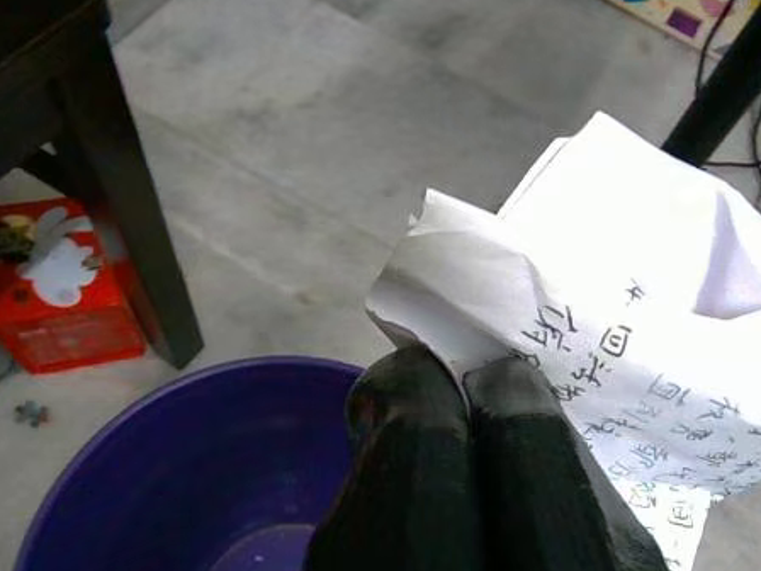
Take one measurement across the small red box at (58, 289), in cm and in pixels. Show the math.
Physical size ≈ 15.5 cm
Opposite edges: (43, 201), (71, 365)
Apparent size = √((71 − 43)² + (365 − 201)²) = 166 px
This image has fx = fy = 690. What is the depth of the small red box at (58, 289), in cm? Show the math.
Distance from the camera = focal length × physical size ÷ apparent size = 690 × 15.5 ÷ 166 = 64.4 cm
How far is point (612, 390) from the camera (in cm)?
10.5
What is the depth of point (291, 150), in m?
0.819
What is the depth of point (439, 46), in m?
0.903
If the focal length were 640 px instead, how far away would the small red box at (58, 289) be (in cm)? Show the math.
Distance from the camera = focal length × physical size ÷ apparent size = 640 × 15.5 ÷ 166 = 59.8 cm
